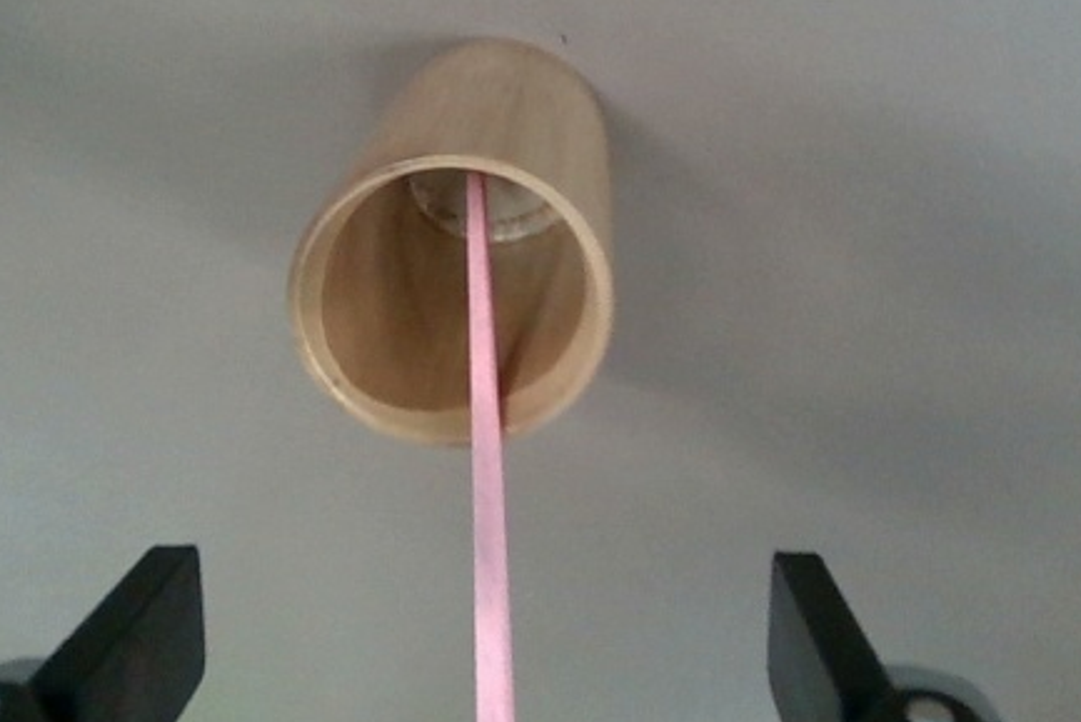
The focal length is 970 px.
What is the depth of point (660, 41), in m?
0.33
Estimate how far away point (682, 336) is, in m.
0.38
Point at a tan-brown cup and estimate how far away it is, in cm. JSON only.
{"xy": [500, 108], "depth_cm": 25.8}
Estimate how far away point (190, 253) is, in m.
0.37
